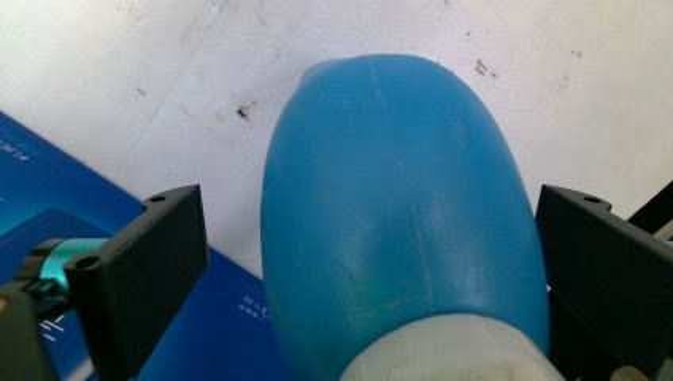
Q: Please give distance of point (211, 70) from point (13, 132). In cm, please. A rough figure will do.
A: 11 centimeters.
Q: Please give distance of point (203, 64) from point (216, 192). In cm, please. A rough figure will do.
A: 8 centimeters.
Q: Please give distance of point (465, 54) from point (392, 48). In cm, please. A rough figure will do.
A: 5 centimeters.
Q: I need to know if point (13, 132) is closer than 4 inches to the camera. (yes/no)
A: No.
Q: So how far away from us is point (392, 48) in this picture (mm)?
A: 204 millimeters.
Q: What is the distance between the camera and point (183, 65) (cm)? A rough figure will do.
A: 20 centimeters.
